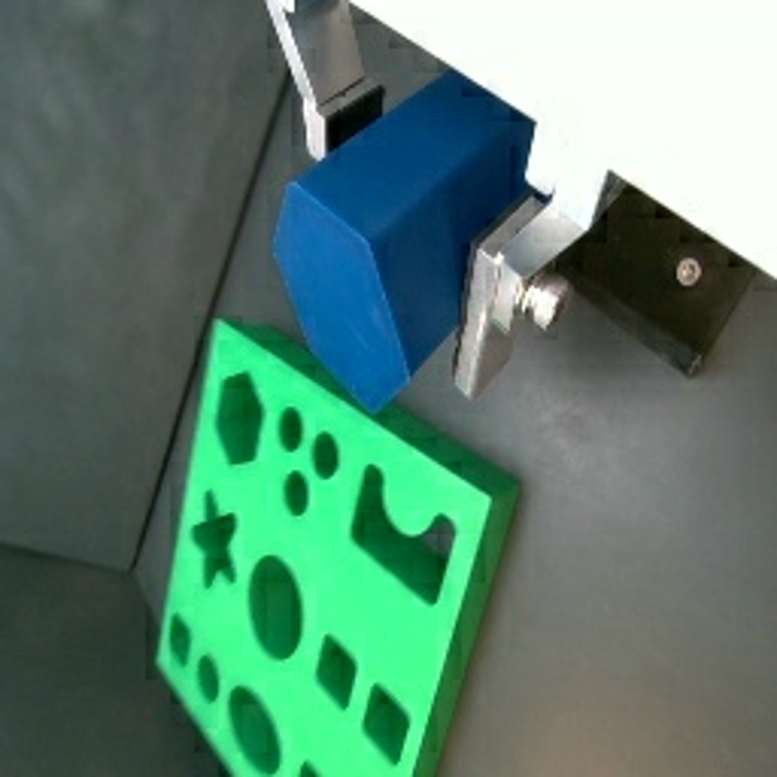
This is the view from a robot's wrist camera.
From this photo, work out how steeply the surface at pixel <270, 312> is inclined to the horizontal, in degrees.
~0 degrees
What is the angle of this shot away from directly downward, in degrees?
~32 degrees
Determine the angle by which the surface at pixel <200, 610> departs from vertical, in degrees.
~89 degrees
